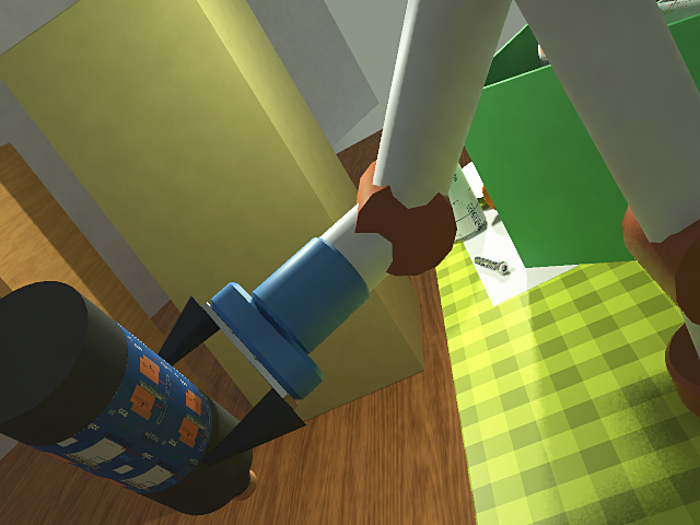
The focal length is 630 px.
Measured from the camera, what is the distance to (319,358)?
80.60 inches

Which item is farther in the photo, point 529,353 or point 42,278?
point 42,278

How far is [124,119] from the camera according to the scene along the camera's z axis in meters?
1.735

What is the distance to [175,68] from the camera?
166.7 centimetres

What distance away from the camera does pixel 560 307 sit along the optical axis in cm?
63.8

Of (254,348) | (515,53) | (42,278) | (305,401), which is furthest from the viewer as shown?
(305,401)

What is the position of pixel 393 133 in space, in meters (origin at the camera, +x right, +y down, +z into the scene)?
(0.031, -0.091, 0.444)

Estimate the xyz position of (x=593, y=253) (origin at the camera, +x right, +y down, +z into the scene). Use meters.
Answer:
(0.258, -0.010, 0.664)

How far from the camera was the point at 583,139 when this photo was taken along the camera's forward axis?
0.589 m

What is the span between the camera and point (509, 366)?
23.69 inches

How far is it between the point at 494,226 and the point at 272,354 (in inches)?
19.31

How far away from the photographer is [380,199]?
0.481 meters

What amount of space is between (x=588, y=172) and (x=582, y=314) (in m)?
0.138

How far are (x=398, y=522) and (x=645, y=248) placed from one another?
1.330 meters

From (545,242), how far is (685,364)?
0.267m

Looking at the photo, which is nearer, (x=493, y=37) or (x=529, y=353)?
(x=493, y=37)

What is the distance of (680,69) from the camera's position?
34.2 centimetres
